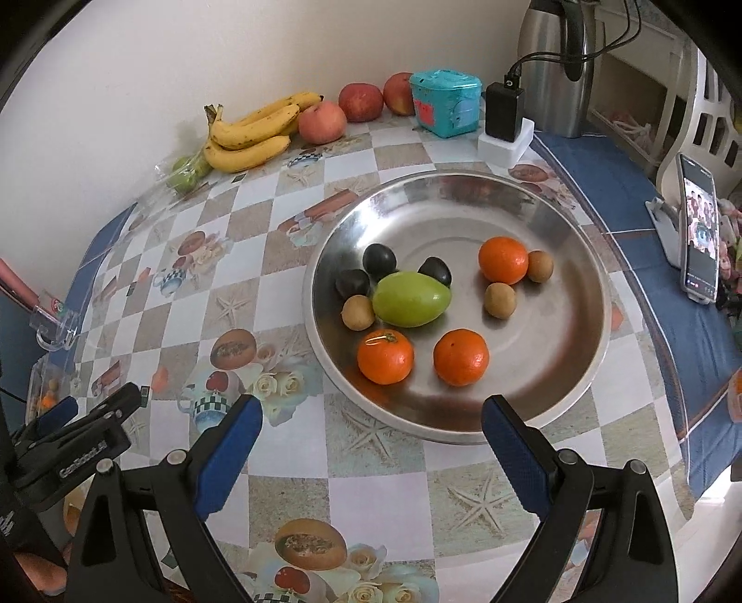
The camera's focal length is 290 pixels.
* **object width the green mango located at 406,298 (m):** 0.051
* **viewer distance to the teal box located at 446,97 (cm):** 26.6
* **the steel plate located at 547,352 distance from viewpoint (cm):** 18.1
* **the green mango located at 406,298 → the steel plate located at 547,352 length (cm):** 11.5
